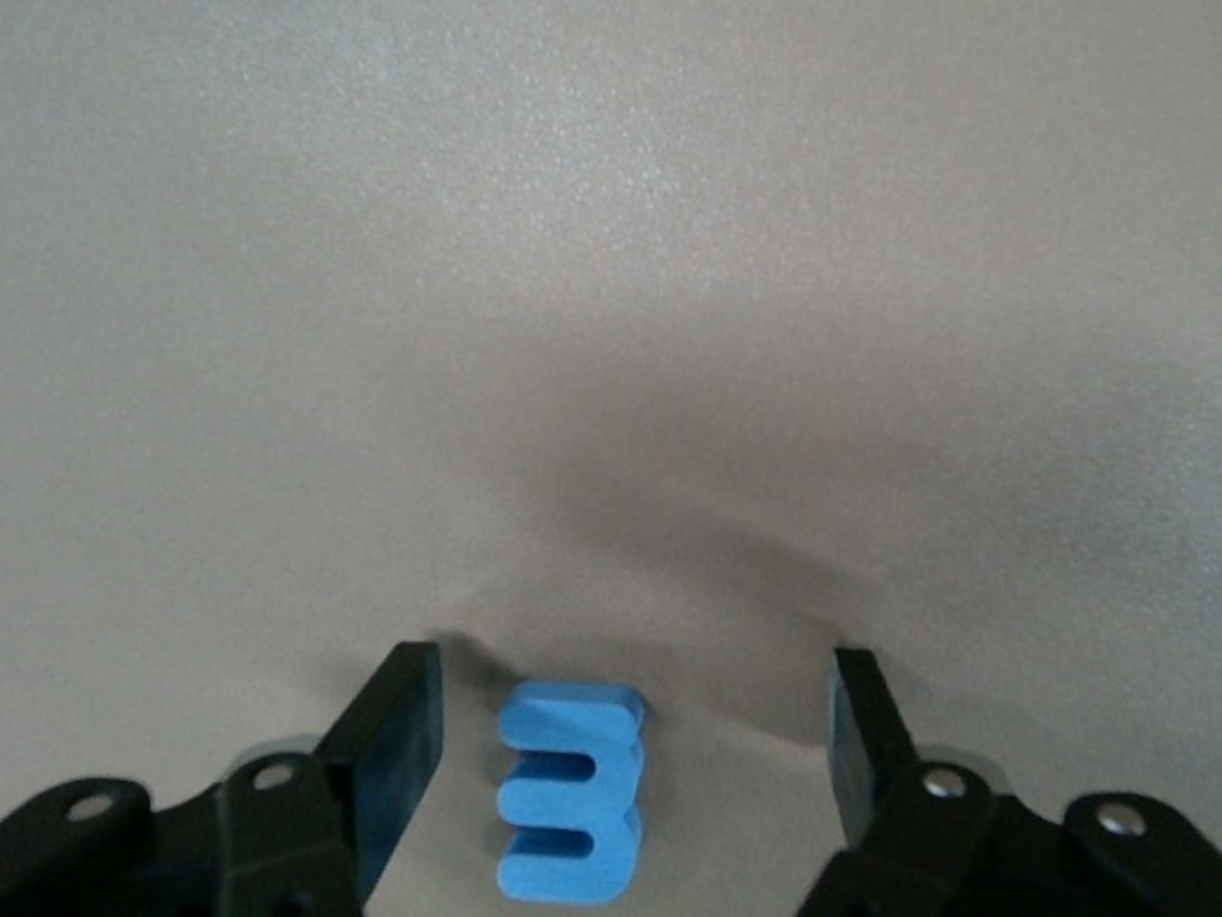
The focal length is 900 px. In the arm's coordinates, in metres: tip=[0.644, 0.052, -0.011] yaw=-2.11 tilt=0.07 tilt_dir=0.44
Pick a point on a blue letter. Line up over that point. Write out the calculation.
Blue letter: pixel (570, 790)
Spot straight below the gripper: (633, 710)
Gap right in the image ≈ -0.010 m
Gap up in the image ≈ -0.009 m
Image right, in the arm's axes = (cos(yaw), sin(yaw)) = (cos(-2.11), sin(-2.11)) = (-0.513, -0.858)
Image up, in the arm's axes = (-sin(yaw), cos(yaw)) = (0.858, -0.513)
Move = gap right × image right + gap up × image up = -0.010 × (-0.513, -0.858) + (-0.009) × (0.858, -0.513) = (-0.003, 0.013) m
Goal = tip + move = (0.644, 0.052) + (-0.003, 0.013) = (0.641, 0.065) m
Distance to move = √((-0.003)² + 0.013²) = 0.013 m
Lined up before the move (within 0.02 m)? 0.013 < 0.02, so yes
